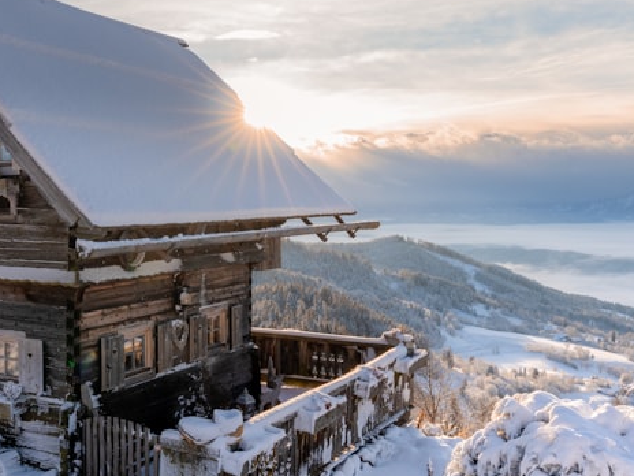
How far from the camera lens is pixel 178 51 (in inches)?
753

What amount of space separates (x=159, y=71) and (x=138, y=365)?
7.19 meters

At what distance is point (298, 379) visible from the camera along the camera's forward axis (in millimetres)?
19119

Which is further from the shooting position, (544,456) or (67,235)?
(67,235)

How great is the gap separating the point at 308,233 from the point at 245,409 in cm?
431

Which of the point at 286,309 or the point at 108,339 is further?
the point at 286,309

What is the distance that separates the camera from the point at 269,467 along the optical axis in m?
11.0

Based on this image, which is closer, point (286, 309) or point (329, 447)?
point (329, 447)

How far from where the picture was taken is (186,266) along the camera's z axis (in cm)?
1405

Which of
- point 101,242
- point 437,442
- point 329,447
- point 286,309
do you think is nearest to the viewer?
point 101,242

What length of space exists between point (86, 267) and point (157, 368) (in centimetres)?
318

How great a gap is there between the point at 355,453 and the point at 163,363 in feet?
13.7

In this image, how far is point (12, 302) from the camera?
11.9 metres

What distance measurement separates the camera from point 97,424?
10.9m

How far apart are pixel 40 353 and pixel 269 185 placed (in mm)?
6437

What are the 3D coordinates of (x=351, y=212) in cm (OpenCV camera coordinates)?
(76, -58, 1761)

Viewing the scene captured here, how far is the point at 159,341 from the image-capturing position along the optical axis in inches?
530

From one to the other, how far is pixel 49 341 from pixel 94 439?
1.86 metres

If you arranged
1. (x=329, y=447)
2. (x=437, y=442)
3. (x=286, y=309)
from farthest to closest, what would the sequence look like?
(x=286, y=309) > (x=437, y=442) > (x=329, y=447)

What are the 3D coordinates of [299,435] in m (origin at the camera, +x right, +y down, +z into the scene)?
(-0.32, 3.31, 11.95)

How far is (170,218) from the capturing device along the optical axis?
1136 cm

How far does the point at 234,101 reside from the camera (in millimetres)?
18358

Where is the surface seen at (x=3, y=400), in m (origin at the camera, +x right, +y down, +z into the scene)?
(-5.34, 2.75, 11.56)
